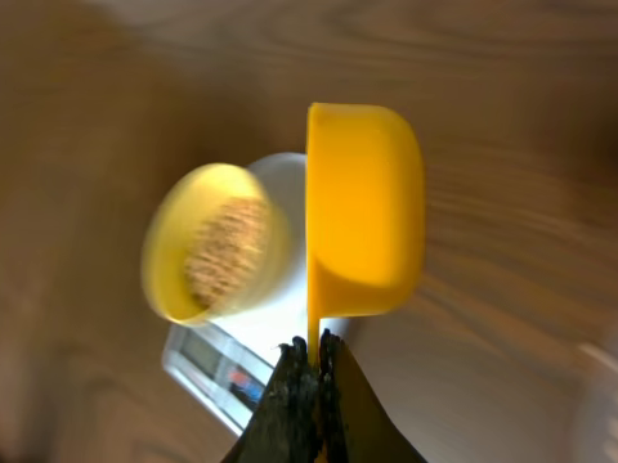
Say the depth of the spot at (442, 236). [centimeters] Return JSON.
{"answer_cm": 28.9}
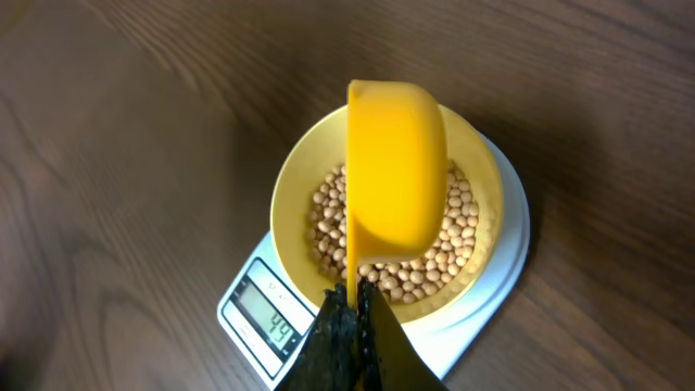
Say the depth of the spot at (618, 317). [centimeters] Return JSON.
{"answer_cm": 19.5}
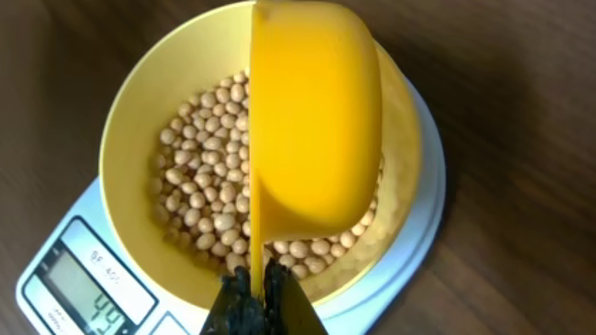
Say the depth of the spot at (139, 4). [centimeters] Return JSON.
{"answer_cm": 29.3}
